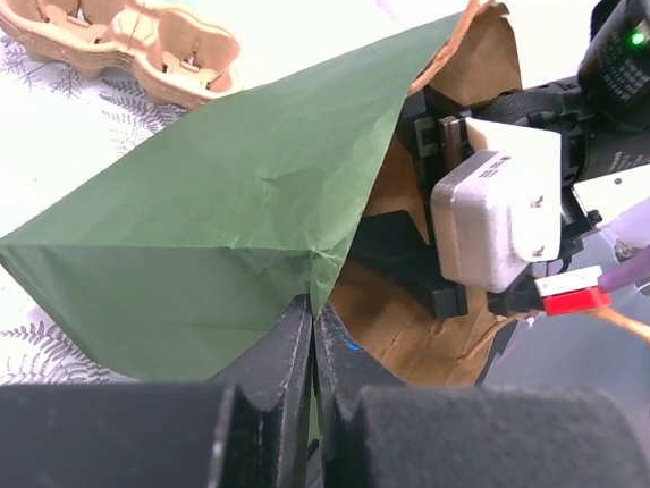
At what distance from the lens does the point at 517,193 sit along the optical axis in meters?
0.147

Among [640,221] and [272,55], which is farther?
[640,221]

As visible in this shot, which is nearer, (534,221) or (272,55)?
(534,221)

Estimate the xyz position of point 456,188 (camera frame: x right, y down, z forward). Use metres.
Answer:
(0.046, -0.019, 0.156)

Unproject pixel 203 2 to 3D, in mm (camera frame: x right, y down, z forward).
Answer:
(-146, -289, 533)

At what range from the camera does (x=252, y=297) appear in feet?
0.485

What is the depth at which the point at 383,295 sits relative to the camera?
0.847ft

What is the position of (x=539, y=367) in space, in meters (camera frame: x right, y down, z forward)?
(0.270, 0.155, 0.557)

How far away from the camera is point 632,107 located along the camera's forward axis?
0.184 m

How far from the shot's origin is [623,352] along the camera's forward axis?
2.146 feet

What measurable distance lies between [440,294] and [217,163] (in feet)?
0.418

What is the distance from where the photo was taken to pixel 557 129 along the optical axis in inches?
8.28

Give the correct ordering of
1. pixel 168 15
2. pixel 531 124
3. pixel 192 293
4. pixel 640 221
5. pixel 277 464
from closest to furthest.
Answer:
1. pixel 277 464
2. pixel 192 293
3. pixel 531 124
4. pixel 168 15
5. pixel 640 221

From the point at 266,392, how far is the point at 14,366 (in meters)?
0.317

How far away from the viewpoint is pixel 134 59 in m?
0.391

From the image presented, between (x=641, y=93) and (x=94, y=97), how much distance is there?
0.428 m

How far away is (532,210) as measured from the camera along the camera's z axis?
0.493ft

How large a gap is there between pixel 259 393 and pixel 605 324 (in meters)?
0.736

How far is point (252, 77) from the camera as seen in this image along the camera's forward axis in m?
0.526

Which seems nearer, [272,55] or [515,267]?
[515,267]

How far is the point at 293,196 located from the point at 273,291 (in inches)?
1.26

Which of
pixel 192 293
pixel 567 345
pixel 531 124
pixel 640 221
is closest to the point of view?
pixel 192 293

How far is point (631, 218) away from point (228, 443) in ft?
2.913
